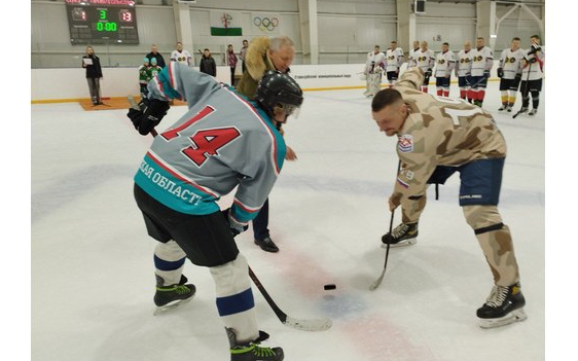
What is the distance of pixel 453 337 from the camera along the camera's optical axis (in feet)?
6.02

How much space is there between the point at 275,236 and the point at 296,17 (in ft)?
51.2

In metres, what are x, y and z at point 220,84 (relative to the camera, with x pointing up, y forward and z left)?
(0.41, 1.75, 0.30)

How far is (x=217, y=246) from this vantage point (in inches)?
60.9

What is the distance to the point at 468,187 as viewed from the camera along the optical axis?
6.51 feet

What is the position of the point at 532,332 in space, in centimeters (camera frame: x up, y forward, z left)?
(-69, 185, -111)

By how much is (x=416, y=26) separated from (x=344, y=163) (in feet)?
54.2

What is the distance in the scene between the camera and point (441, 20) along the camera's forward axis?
19.4 m

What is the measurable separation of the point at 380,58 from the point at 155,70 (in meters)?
5.91

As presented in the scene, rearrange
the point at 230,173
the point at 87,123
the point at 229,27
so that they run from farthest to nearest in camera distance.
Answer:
1. the point at 229,27
2. the point at 87,123
3. the point at 230,173

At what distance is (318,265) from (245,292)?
1.01 metres

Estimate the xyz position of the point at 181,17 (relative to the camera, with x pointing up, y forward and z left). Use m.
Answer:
(5.78, 14.39, 3.82)

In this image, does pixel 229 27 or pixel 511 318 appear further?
pixel 229 27

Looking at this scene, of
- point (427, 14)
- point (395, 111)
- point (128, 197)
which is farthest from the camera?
point (427, 14)

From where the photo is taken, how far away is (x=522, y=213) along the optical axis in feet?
10.4

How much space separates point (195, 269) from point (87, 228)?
114cm

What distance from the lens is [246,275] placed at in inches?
63.6

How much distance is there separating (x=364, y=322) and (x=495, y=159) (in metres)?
1.02

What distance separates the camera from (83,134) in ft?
20.6

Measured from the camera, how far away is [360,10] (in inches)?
709

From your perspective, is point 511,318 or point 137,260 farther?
point 137,260

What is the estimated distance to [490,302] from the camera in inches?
75.8

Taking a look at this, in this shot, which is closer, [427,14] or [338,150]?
[338,150]
